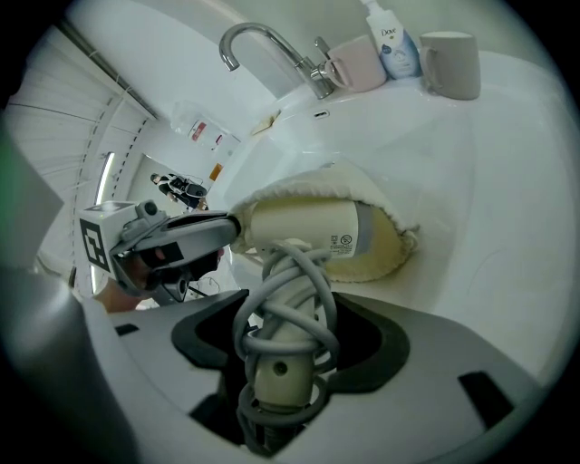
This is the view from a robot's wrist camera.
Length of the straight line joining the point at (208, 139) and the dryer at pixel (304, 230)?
152 cm.
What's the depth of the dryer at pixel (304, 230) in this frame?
10 cm.
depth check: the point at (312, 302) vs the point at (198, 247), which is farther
The point at (198, 247).
